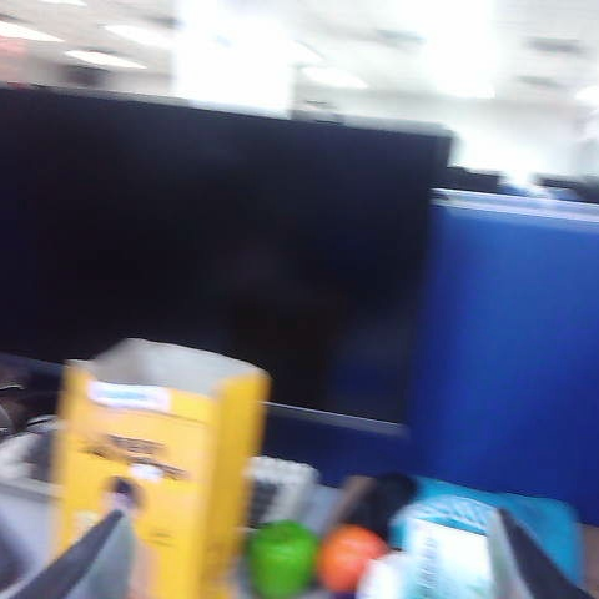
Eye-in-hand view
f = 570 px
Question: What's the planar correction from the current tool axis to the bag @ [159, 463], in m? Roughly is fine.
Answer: Left: 0.17 m / down: 0.29 m

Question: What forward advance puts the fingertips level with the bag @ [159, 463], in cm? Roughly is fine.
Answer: ~27 cm

